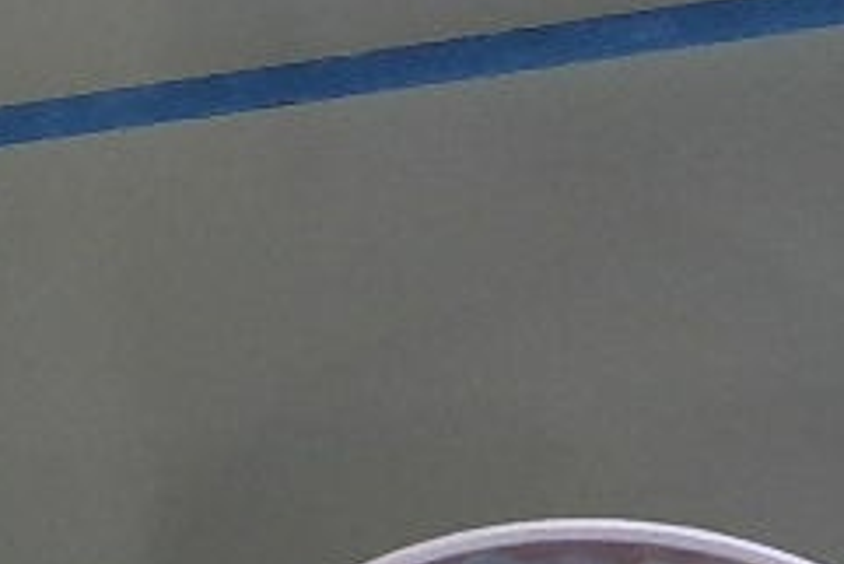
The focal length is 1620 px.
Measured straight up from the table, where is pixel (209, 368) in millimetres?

0 mm

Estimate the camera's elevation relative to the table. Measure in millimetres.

378 mm

